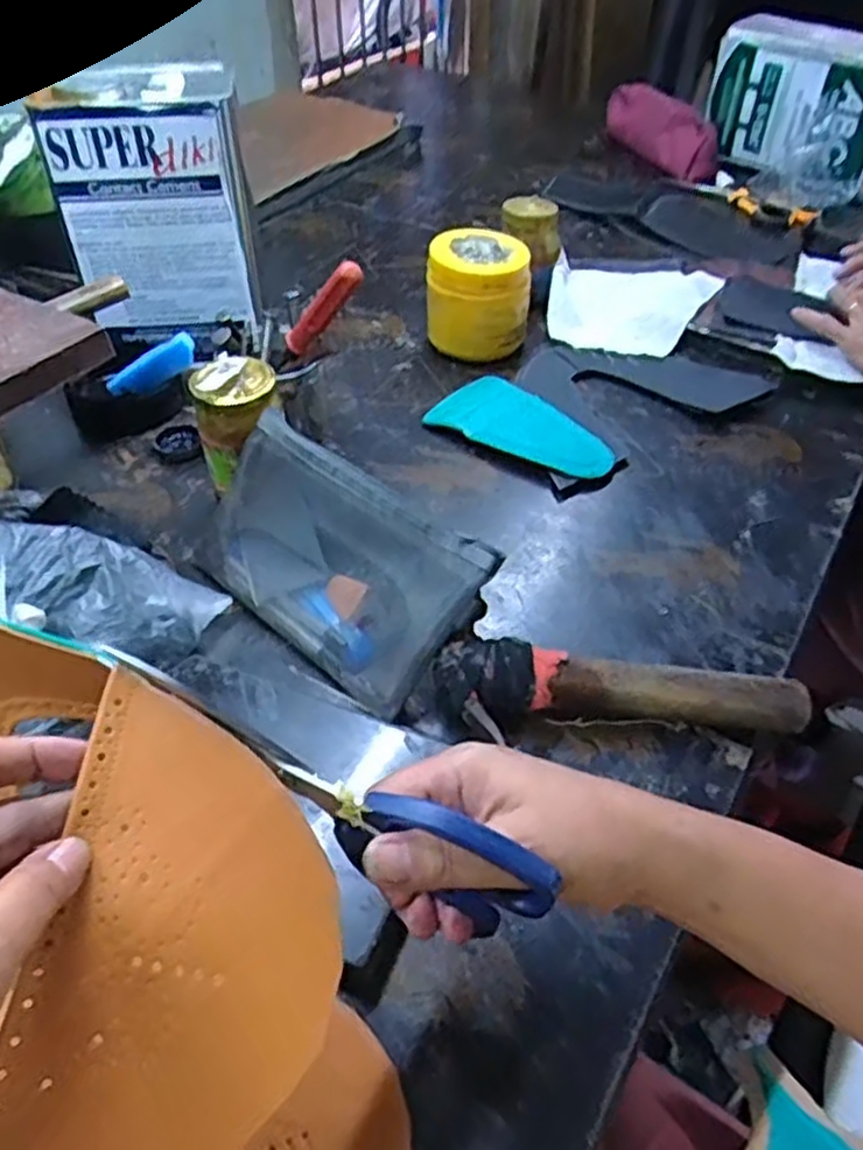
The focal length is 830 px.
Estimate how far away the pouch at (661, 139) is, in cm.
119.3
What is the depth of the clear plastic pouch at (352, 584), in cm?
54.6
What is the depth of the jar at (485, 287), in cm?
80.6
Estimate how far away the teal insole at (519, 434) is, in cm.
71.1
